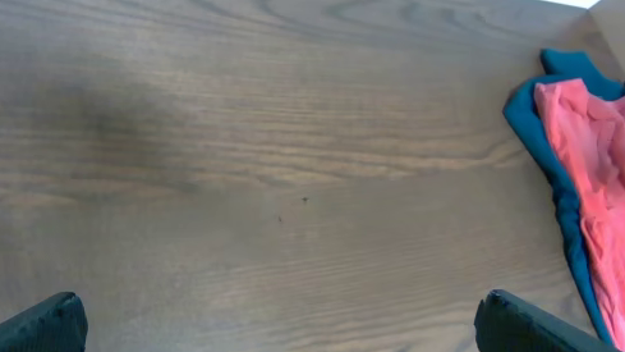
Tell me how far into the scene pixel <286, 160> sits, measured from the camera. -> roughly 0.451 metres
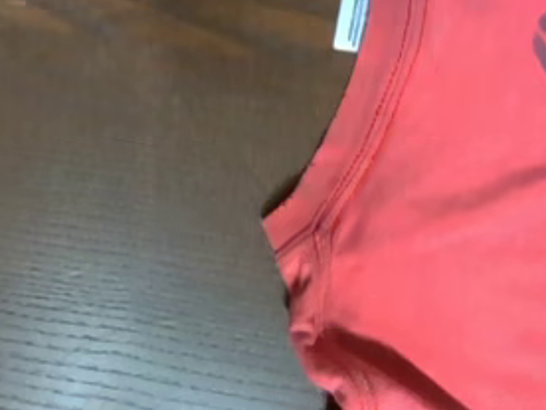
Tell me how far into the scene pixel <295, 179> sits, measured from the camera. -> roughly 0.277 metres
